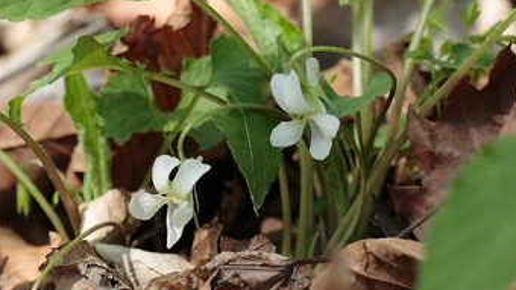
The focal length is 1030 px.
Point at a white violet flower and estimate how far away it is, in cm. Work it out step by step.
Position in the image: (302, 111)
Endpoints: (292, 70), (316, 158)
Apparent size = √((316 - 292)² + (158 - 70)²) = 91 px
True size ≈ 2.0 cm
Depth = focal length × true size / apparent size = 1030 × 2.0 / 91 = 22.6 cm
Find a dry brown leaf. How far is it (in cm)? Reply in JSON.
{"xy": [503, 108], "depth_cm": 25.0}
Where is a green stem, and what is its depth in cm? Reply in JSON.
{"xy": [459, 76], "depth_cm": 23.7}
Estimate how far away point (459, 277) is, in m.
0.15
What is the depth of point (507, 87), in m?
0.25
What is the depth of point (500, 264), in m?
0.15
